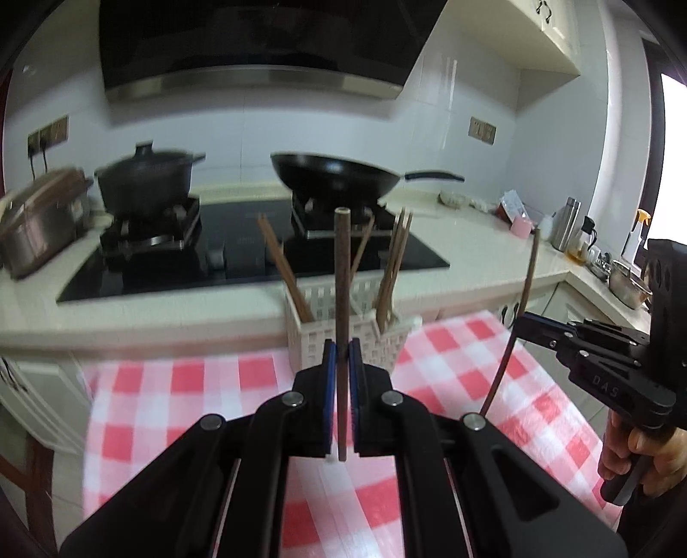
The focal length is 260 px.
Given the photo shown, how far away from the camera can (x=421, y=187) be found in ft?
3.30

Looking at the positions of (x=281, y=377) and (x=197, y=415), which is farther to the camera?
(x=281, y=377)

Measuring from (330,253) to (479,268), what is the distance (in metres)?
0.34

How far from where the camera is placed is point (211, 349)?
1.205 feet

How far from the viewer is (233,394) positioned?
331mm

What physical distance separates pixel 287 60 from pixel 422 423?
0.78m

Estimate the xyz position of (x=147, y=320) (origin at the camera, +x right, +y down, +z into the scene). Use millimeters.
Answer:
(-270, 53, 293)

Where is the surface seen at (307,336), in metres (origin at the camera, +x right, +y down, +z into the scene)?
(-0.036, 0.055, 0.269)

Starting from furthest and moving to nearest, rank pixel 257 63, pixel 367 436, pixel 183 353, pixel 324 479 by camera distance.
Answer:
pixel 257 63 → pixel 183 353 → pixel 324 479 → pixel 367 436

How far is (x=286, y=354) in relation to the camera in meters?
0.41

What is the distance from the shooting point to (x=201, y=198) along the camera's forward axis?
2.385 ft

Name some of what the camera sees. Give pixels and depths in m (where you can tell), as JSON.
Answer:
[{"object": "tabletop", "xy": [141, 398], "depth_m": 0.281}, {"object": "basket", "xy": [317, 338]}]

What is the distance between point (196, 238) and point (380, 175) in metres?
0.48

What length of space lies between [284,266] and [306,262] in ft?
0.51

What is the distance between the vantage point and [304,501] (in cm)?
21.9

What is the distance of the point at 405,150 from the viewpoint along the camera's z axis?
0.89m

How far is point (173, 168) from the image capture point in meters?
0.40

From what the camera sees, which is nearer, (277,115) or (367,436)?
(367,436)
